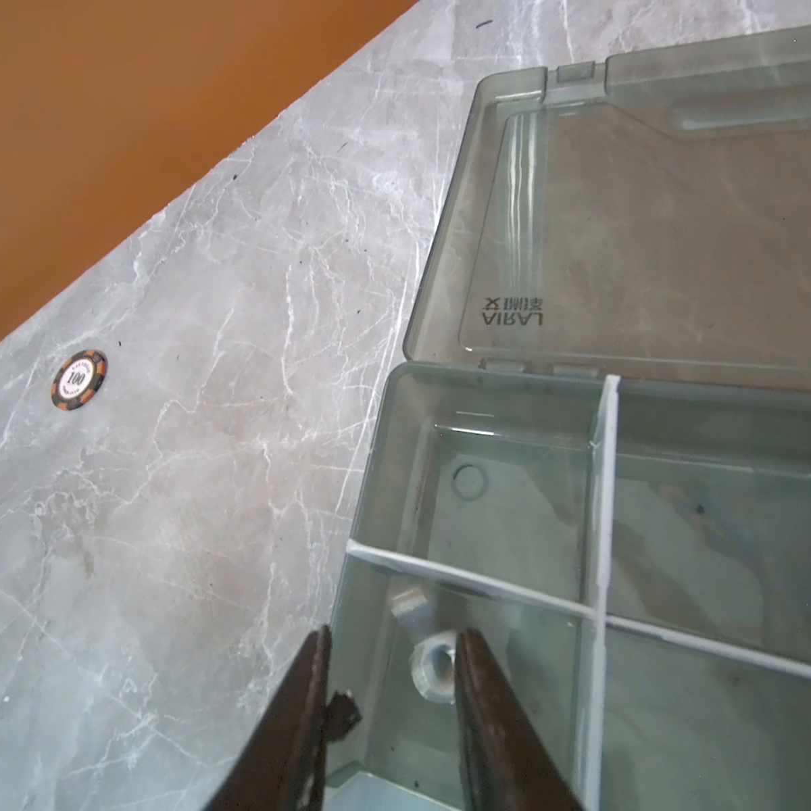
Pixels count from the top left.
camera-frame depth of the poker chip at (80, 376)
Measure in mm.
292
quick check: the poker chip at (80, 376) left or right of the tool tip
left
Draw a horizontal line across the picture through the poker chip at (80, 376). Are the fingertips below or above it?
below
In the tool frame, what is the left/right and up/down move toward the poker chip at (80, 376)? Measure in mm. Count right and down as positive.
(-198, 35)
